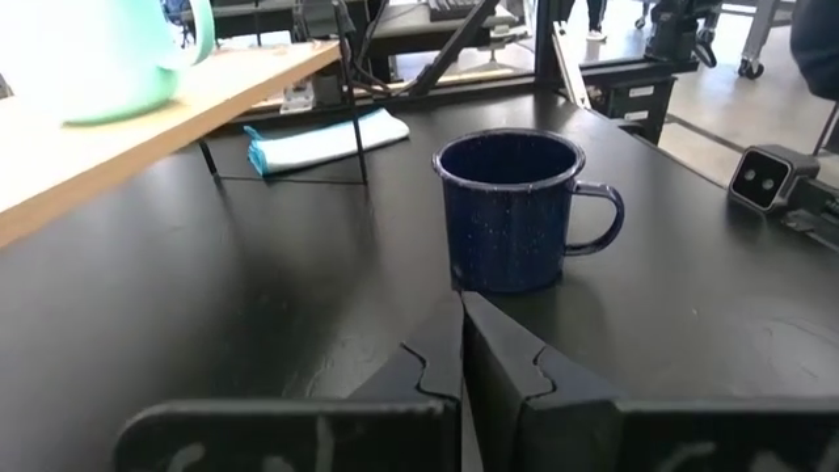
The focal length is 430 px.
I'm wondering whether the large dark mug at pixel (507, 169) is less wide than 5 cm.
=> No.
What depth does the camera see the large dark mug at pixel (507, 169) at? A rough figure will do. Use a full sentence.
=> The large dark mug at pixel (507, 169) appears at a camera distance of 33 cm.
